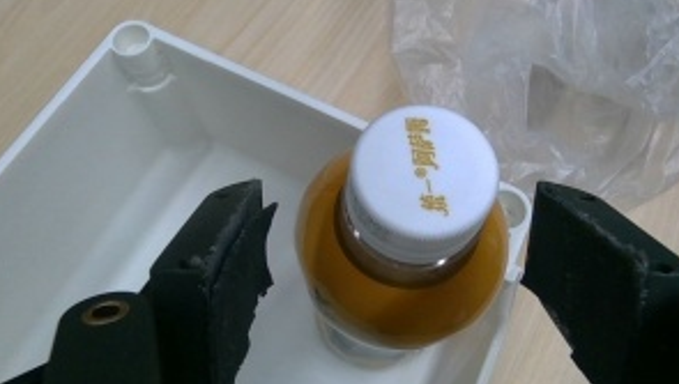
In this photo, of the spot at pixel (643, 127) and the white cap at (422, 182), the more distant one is the spot at pixel (643, 127).
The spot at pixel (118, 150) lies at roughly 9.8 inches from the camera.
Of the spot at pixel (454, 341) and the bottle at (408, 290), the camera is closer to the bottle at (408, 290).
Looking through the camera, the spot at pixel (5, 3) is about 13.1 inches away.
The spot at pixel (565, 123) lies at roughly 10.7 inches from the camera.
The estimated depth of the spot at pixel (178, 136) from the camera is 10.9 inches.
